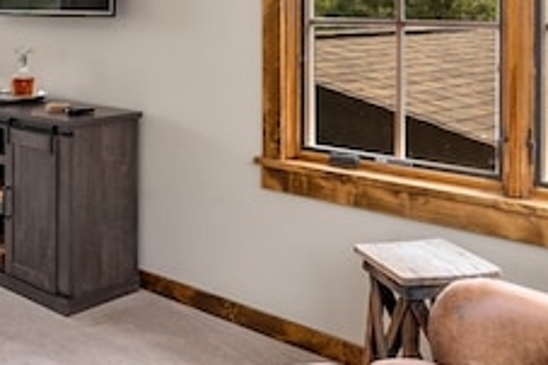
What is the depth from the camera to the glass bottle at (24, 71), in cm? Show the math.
Edges: (22, 49), (24, 98)
Physical size across the line of sight: about 25.2 cm
Size in pixels = sqrt((24 - 22)^2 + (98 - 49)^2) = 49 px
Focal length: about 870 px
Depth = focal length * physical size / size in pixels = 870 * 25.2 / 49 = 447.4 cm
